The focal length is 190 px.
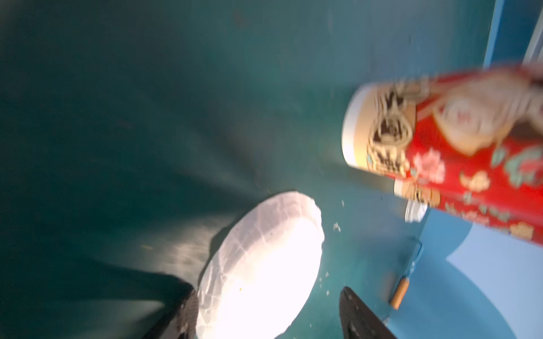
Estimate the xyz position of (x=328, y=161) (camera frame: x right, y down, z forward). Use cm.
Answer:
(4.4, -1.4, 13.9)

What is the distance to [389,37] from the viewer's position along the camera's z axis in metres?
0.146

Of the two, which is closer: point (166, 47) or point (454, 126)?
point (166, 47)

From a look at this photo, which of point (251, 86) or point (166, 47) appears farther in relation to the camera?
point (251, 86)

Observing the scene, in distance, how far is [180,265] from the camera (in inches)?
3.35

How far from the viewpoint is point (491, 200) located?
0.093 metres

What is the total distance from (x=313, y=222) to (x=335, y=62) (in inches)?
3.79

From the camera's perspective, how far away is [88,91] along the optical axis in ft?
0.170

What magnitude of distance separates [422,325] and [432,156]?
0.731 meters

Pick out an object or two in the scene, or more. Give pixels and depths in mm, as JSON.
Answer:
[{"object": "sheet", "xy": [261, 264], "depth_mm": 112}]

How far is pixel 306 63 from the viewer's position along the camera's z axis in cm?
9.9

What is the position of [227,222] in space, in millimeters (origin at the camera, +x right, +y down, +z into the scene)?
(-20, 19, 95)

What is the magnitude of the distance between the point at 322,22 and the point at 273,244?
116 mm

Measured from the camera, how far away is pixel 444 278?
0.560 metres

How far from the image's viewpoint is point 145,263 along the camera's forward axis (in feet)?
0.244

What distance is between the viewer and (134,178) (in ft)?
0.211

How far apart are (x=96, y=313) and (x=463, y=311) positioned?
0.812 m

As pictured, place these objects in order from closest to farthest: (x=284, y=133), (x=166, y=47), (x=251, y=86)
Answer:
(x=166, y=47)
(x=251, y=86)
(x=284, y=133)
